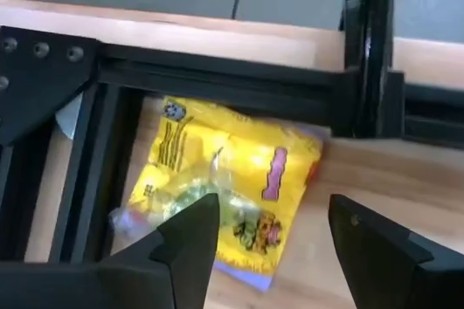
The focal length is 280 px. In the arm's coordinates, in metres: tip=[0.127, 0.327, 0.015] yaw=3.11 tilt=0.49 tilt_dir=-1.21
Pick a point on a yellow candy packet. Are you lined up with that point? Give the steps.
Yellow candy packet: at (232, 182)
Going straight down, the gripper lands at: (281, 206)
Error right in the picture: about -0.022 m
Error up in the picture: about 0.010 m
Picture right, in the arm's axes = (cos(yaw), sin(yaw)) = (cos(3.11), sin(3.11)) = (-1.000, 0.032)
Picture up, in the arm's axes = (-sin(yaw), cos(yaw)) = (-0.032, -1.000)
Move = error right * picture right + error up * picture up = -0.022 * (-1.000, 0.032) + 0.010 * (-0.032, -1.000) = (0.022, -0.011) m
New position = tip + move = (0.127, 0.327) + (0.022, -0.011) = (0.149, 0.316) m
Length of the move = sqrt(0.022^2 + (-0.011)^2) = 0.025 m
Lined up (within 0.02 m)? 0.025 >= 0.02, so no
